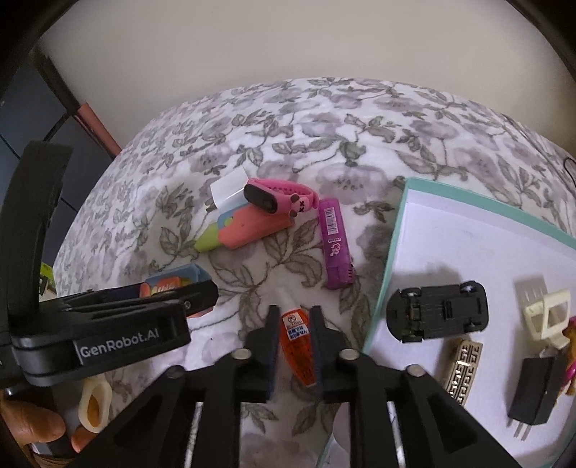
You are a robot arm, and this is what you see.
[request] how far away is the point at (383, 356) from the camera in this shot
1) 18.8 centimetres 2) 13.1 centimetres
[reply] 2
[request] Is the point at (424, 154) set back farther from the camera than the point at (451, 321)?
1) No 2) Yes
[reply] 2
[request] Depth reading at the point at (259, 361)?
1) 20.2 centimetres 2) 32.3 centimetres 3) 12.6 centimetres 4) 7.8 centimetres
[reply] 4
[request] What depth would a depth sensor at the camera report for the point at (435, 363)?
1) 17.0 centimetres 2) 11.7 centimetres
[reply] 2
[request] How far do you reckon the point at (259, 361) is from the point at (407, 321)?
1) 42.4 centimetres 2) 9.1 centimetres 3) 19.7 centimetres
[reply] 2
